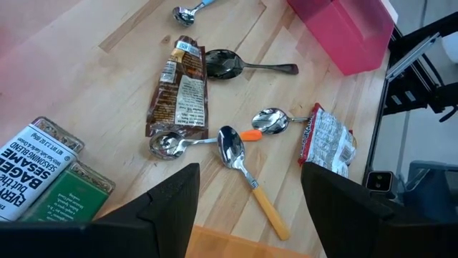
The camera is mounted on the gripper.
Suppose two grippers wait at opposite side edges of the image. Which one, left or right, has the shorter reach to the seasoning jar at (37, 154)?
Left.
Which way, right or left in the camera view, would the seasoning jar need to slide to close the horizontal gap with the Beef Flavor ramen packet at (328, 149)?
Right.
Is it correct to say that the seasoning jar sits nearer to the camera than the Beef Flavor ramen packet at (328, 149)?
Yes.
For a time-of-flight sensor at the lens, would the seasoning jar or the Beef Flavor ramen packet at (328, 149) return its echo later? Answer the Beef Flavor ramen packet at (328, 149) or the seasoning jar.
The Beef Flavor ramen packet.
